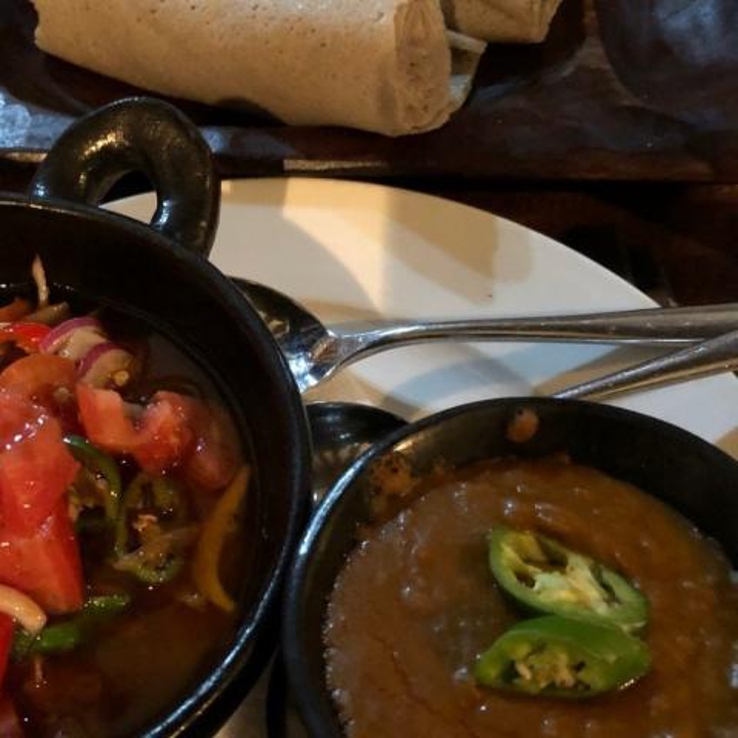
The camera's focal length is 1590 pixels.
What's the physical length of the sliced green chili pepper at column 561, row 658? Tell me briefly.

Estimated 0.037 m.

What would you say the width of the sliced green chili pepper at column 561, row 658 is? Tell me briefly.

Roughly 0.017 m.

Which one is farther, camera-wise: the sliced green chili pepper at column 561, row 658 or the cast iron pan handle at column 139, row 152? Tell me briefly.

The cast iron pan handle is the farther one.

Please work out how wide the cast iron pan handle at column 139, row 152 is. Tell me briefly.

Best guess: 0.044 m.

